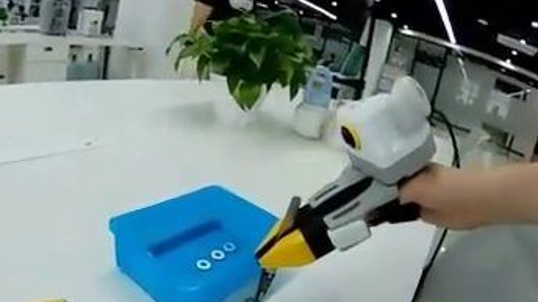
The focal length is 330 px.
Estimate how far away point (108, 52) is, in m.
3.829
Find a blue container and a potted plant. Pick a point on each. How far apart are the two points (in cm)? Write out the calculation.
Blue container: at (185, 248), depth ≈ 36.7 cm
Potted plant: at (261, 52), depth ≈ 76.9 cm
Difference in the image plane ≈ 36.4 cm
Depth difference = 76.9 - 36.7 = 40.2 cm
Total distance = sqrt(difference in the image plane^2 + depth difference^2) = sqrt(36.4^2 + 40.2^2) = 54.2 cm
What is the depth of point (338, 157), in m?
0.836
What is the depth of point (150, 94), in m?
1.073
